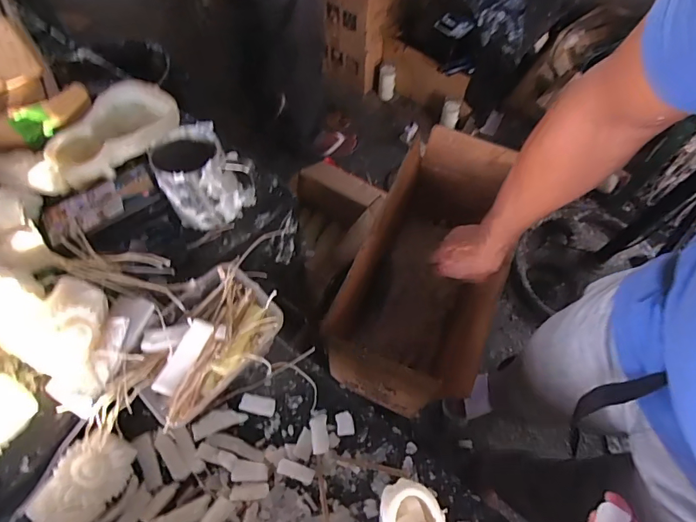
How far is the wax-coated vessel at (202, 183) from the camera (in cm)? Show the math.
Edges: (172, 131), (231, 225)
True size ≈ 14.4 cm
Apparent size = sqrt((231 - 172)^2 + (225 - 131)^2) = 111 px
Focal length ≈ 430 px
Distance = focal length * true size / apparent size = 430 * 14.4 / 111 = 55.8 cm
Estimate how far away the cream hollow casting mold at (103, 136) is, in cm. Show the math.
Edges: (37, 188), (164, 91)
True size ≈ 23.1 cm
Apparent size = sqrt((164 - 37)^2 + (188 - 91)^2) = 160 px
Distance = focal length * true size / apparent size = 430 * 23.1 / 160 = 62.1 cm
